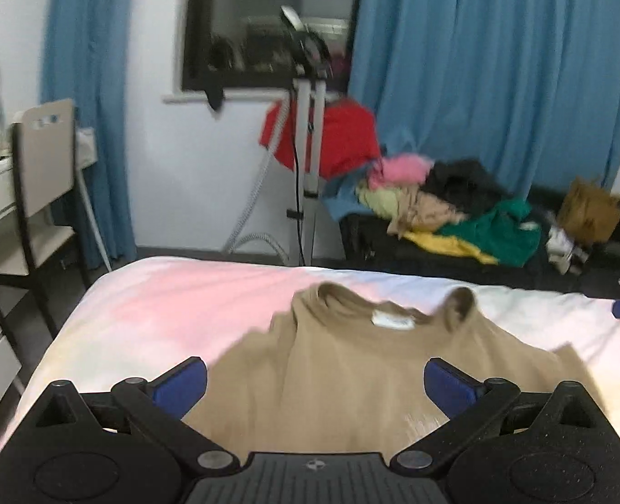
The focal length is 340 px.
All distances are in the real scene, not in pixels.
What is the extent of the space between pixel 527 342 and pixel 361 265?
728 mm

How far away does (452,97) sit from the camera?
1.234 meters

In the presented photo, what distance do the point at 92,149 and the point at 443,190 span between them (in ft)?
4.808

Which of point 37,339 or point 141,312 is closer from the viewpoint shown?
point 141,312

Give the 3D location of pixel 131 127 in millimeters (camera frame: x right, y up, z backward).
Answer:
(-832, 599, -1359)

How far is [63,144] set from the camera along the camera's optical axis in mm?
905

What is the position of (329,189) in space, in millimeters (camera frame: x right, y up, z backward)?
(74, 235, -1271)

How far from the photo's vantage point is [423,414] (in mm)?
245

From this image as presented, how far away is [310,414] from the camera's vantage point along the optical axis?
0.829ft

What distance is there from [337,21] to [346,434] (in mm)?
1541

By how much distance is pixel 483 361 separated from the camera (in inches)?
11.70

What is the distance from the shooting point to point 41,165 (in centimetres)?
81.3

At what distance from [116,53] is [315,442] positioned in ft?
5.362

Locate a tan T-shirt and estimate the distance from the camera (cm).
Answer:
(359, 371), 28.2 cm

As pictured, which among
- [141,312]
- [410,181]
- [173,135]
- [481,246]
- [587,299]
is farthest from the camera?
[173,135]

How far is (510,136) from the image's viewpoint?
125.0 centimetres

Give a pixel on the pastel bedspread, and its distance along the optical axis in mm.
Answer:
[167, 307], 342 mm

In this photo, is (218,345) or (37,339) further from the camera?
(37,339)

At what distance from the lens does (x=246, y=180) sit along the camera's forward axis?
4.824 ft
